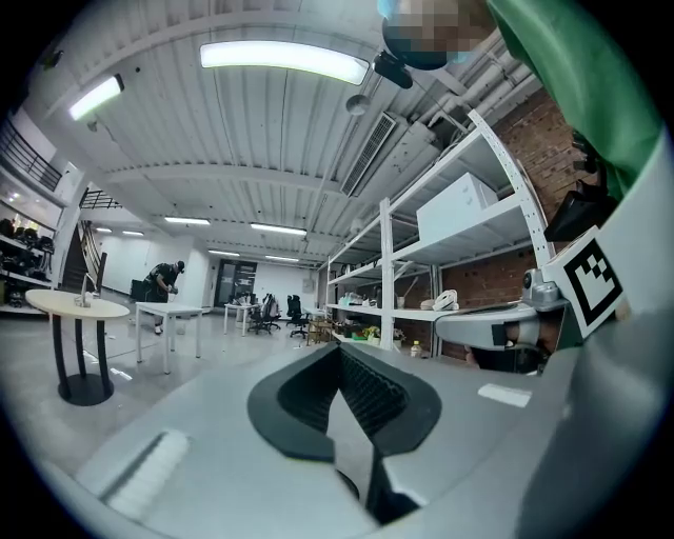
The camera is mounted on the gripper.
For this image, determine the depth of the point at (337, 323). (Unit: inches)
Approximately 90.3in.
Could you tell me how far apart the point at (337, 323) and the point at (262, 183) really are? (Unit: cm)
roughly 258.4cm
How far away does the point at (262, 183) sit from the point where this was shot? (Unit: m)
Close to 2.372m.
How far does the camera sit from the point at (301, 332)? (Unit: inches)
It's 170.7in away.
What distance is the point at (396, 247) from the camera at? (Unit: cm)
It's 203.8cm away.
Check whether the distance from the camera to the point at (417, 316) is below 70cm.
no
